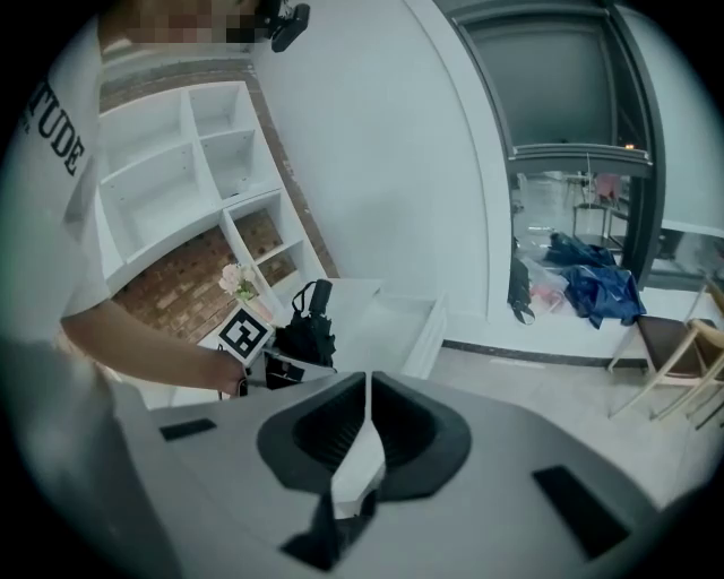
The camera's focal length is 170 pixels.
<question>Compute the depth of the point at (414, 154) in camera coordinates. Report lengths in centimetres. A rough figure will do. Don't use digits.</question>
<answer>fifty-eight centimetres</answer>
<question>Looking at this photo, is the point at (275, 304) or the point at (330, 256) farther from where the picture was taken?</question>
<answer>the point at (330, 256)</answer>
<question>The point at (293, 184) further away than the point at (492, 226)? Return a boolean.</question>
<answer>true</answer>
<question>Depth order question: does the point at (433, 354) come after the point at (281, 309) going away from the camera? Return a boolean.</question>
<answer>false</answer>
